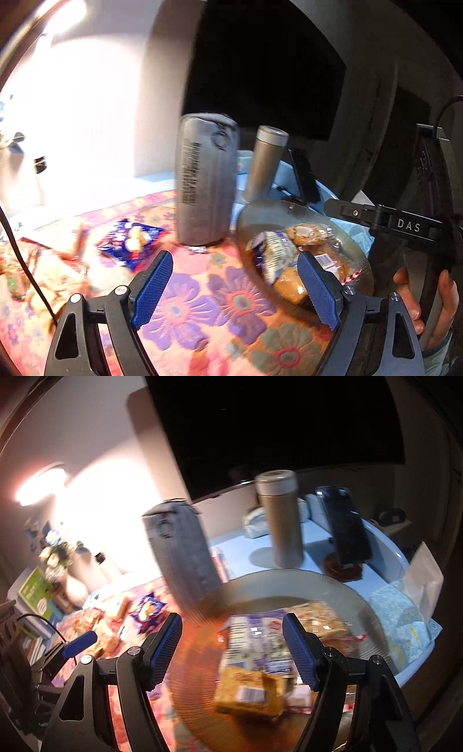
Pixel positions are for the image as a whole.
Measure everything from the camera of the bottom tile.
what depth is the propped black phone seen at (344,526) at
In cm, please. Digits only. 26.7
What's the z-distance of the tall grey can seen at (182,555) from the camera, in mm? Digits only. 244
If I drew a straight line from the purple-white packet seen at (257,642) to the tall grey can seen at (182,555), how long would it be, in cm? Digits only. 15.3
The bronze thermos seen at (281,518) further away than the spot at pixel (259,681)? yep
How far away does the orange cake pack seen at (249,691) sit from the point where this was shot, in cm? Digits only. 15.9
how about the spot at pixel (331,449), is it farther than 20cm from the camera yep
